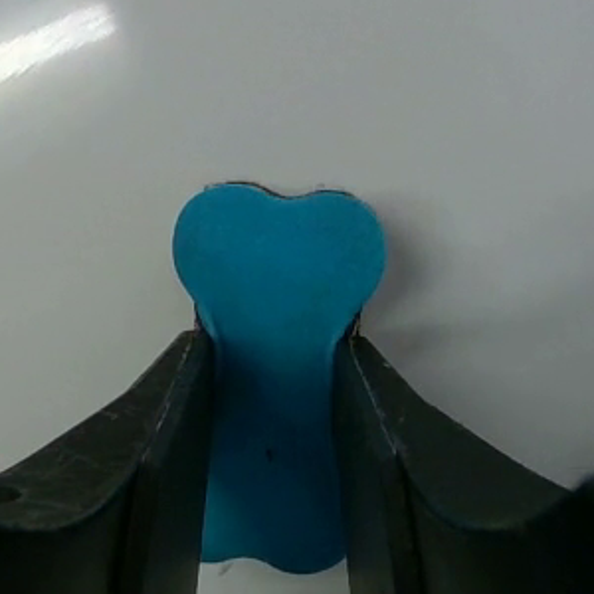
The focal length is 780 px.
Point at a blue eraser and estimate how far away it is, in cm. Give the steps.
Location: (278, 272)
Endpoints: (241, 557), (286, 198)
Apparent size = √((286 − 241)² + (557 − 198)²) = 362 px
True size ≈ 6.8 cm
Distance = focal length × true size ÷ apparent size = 780 × 6.8 ÷ 362 = 14.7 cm
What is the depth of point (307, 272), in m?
0.140
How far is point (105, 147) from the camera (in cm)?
16.3
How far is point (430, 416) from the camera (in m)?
0.101
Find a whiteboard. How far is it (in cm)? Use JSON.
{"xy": [46, 4], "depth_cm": 15.9}
